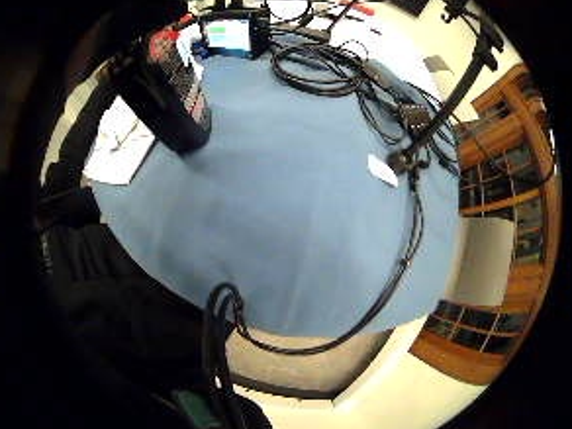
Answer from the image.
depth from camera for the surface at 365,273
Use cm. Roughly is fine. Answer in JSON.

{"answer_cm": 16}

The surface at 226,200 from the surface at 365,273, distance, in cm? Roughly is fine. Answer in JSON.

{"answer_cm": 18}

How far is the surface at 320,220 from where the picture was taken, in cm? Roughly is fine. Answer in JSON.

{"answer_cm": 16}

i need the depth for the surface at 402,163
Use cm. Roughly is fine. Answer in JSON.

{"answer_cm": 15}

